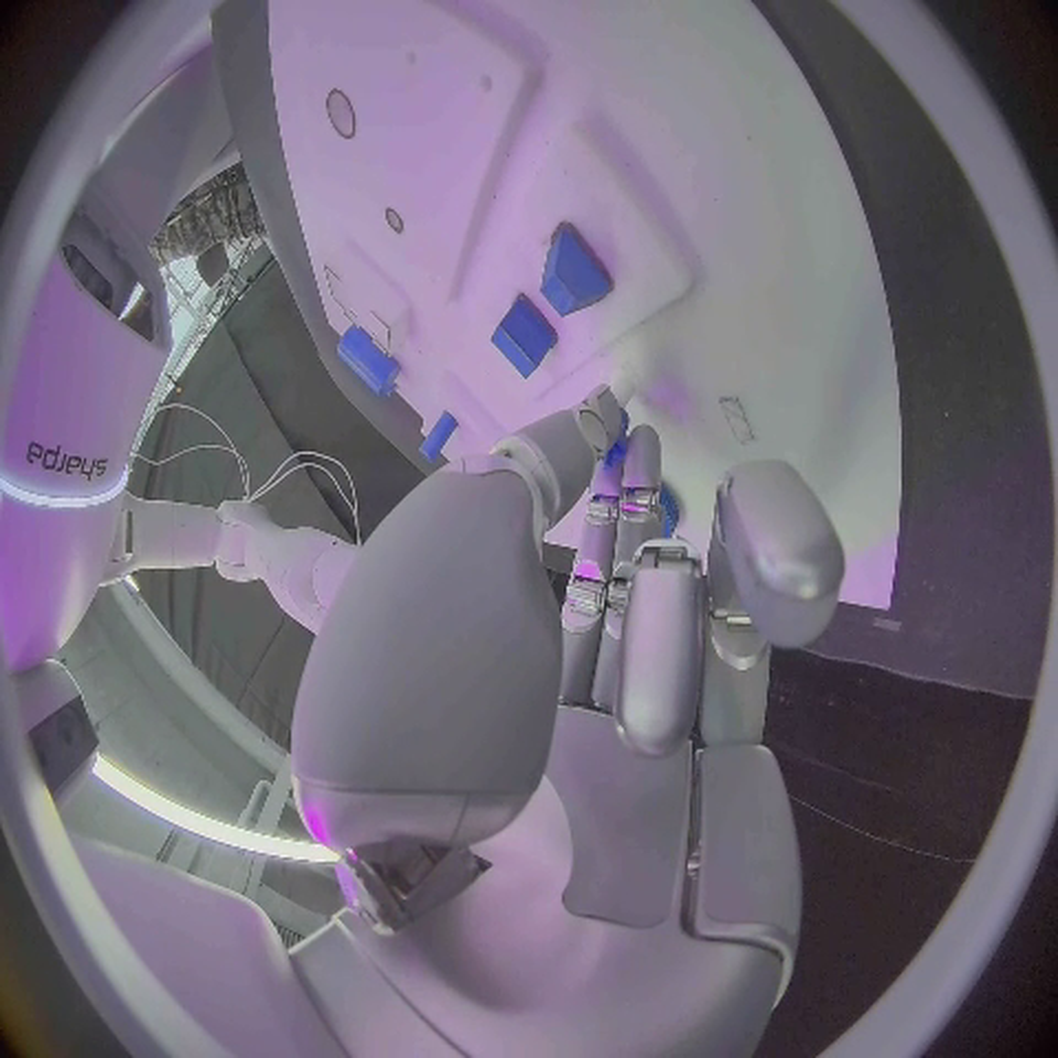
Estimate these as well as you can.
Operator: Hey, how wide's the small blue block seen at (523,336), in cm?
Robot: 2.0
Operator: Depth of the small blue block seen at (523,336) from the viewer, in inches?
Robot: 4.3
